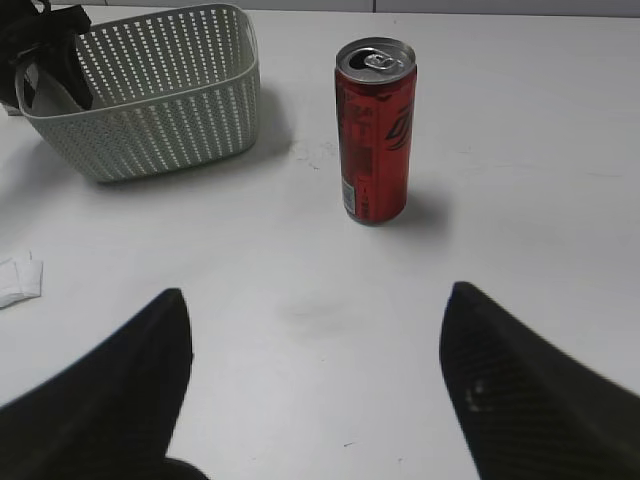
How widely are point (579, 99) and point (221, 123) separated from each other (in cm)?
34.5

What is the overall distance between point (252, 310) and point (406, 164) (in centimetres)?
15.8

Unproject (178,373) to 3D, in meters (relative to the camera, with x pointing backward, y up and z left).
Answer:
(-0.109, -0.034, 0.032)

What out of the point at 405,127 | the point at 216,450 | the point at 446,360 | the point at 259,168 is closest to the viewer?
the point at 446,360

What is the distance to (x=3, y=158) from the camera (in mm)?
507

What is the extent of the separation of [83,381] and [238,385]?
259mm

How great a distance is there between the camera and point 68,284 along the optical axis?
1.285 feet

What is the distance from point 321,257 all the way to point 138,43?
30.3cm

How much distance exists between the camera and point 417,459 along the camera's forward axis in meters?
0.284

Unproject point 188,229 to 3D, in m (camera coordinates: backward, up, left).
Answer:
(-0.419, -0.007, 0.114)

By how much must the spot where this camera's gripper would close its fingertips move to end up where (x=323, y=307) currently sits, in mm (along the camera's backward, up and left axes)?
(-235, -37, -2)

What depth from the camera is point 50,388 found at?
0.251ft

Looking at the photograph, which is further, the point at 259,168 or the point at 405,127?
the point at 259,168

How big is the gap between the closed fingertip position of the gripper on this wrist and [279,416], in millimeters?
211

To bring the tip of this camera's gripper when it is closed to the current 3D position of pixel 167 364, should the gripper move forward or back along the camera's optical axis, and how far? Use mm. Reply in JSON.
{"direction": "back", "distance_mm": 19}

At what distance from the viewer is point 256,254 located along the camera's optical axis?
1.294 feet

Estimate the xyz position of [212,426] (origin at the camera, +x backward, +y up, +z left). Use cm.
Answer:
(-30.7, -12.7, 6.8)

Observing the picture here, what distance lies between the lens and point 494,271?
0.363 m

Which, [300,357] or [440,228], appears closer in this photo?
[300,357]

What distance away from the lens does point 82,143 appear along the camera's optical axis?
40.2 cm

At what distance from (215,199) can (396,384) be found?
8.95 inches

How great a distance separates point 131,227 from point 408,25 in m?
0.409

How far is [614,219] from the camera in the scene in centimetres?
38.4

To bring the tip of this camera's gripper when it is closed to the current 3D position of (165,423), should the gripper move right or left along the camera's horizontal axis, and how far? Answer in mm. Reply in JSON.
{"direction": "left", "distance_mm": 31}

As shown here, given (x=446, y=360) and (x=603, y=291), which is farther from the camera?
(x=603, y=291)

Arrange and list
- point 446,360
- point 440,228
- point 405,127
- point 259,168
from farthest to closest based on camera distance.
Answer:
point 259,168 > point 440,228 > point 405,127 > point 446,360

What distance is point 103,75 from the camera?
509mm
